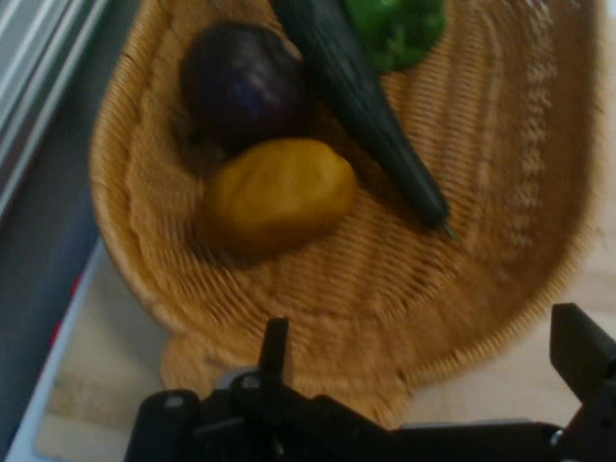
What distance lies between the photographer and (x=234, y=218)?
308 mm

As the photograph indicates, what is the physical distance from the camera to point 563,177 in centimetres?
30.5

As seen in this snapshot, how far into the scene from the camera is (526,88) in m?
0.36

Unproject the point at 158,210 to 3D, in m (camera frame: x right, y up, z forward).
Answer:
(-0.089, 0.012, 0.352)

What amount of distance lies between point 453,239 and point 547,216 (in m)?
0.05

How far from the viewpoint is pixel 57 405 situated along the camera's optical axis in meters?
0.33

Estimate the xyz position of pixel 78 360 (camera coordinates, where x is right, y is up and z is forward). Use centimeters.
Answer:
(-13.1, -7.4, 33.9)

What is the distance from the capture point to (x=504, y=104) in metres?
0.37

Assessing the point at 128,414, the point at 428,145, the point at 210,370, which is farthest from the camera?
the point at 428,145

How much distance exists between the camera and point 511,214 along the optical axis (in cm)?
33.3

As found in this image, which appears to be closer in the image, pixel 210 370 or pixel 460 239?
pixel 210 370

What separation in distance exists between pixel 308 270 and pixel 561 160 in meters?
0.15

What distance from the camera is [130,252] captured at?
302mm

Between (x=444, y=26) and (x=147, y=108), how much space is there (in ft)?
0.63

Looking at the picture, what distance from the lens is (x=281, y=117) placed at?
13.03 inches

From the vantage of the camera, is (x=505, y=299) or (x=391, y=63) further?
(x=391, y=63)

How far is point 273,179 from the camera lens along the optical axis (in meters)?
0.31

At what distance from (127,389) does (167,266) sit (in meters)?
0.07

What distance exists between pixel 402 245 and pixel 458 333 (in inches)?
2.66

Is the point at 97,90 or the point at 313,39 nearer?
the point at 313,39

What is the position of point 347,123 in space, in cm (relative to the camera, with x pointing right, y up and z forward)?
(2.3, 6.3, 34.2)

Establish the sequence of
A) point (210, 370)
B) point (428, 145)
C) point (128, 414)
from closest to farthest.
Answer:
1. point (210, 370)
2. point (128, 414)
3. point (428, 145)

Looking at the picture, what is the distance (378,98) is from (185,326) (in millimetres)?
165
